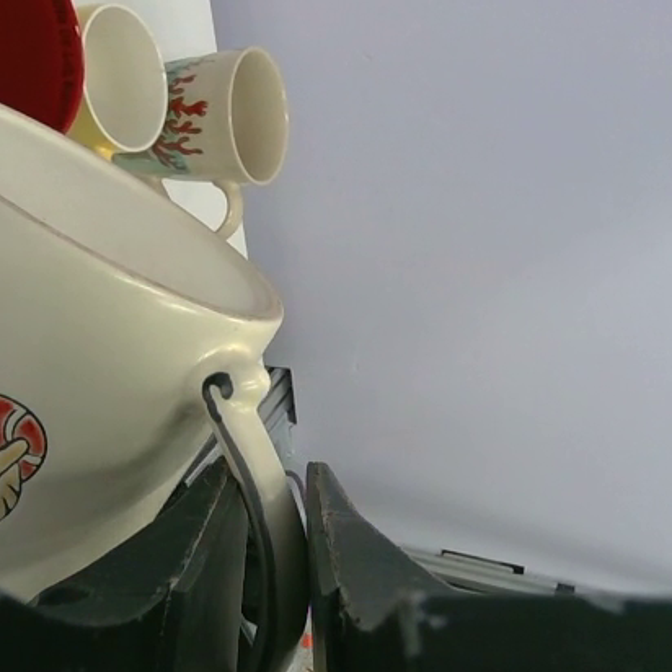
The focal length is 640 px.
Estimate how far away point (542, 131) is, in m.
0.609
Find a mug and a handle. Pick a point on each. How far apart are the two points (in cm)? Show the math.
Mug: at (225, 129), depth ≈ 42.7 cm
Handle: at (232, 395), depth ≈ 12.9 cm
Difference across the image ≈ 18.2 cm
Depth difference = 42.7 - 12.9 = 29.8 cm
Straight-line distance = sqrt(difference across the image^2 + depth difference^2) = sqrt(18.2^2 + 29.8^2) = 34.9 cm
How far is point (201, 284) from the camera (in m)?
0.190
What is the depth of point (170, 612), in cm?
6.6
